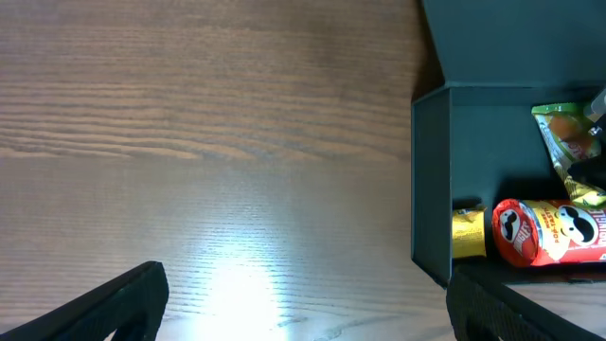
Input: If someone pokes the right side of the green packet at (573, 146) from the camera's perspective, does it slide closer or farther with respect to the yellow packet at (468, 218)?
Output: Closer
Input: To extend this photo's scene beyond the yellow packet at (468, 218), continuing away from the gripper, should I add canvas on the left or right edge?
Output: Right
Input: Which direction, left or right, would you tug the green packet at (573, 146) to get it farther from the middle of the image?
Output: Right
